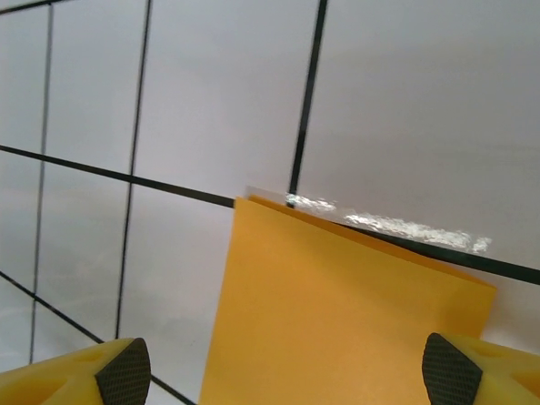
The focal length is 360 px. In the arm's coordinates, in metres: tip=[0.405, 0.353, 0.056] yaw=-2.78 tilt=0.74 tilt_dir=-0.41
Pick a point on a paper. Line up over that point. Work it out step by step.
Paper: at (327, 318)
Going straight down, the gripper lands at: (346, 321)
Gap right in the picture ≈ -0.008 m
Gap up in the picture ≈ 0.000 m
Picture right, in the arm's axes = (cos(yaw), sin(yaw)) = (cos(-2.78), sin(-2.78)) = (-0.935, -0.354)
Picture up, in the arm's axes = (-sin(yaw), cos(yaw)) = (0.354, -0.935)
Move = gap right × picture right + gap up × picture up = -0.008 × (-0.935, -0.354) + 0.000 × (0.354, -0.935) = (0.007, 0.003) m
Target = tip + move = (0.405, 0.353) + (0.007, 0.003) = (0.412, 0.356) m
Distance to move = √(0.007² + 0.003²) = 0.008 m
Lined up before moving (within 0.02 m)? 0.008 < 0.02, so yes
